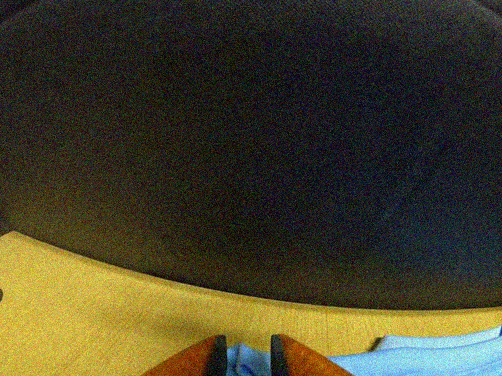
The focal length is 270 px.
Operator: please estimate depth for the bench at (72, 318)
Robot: 18.3 centimeters
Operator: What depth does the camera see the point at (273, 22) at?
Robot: 10.2 centimeters
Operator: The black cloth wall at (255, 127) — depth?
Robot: 14.1 centimeters
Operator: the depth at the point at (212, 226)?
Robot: 19.3 centimeters
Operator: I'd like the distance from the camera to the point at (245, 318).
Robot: 21.8 centimeters
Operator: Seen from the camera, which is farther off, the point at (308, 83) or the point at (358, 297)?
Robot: the point at (358, 297)
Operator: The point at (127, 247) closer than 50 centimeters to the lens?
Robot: yes
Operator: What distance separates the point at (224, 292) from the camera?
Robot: 25.0 centimeters
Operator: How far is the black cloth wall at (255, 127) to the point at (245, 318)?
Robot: 18.9 centimeters
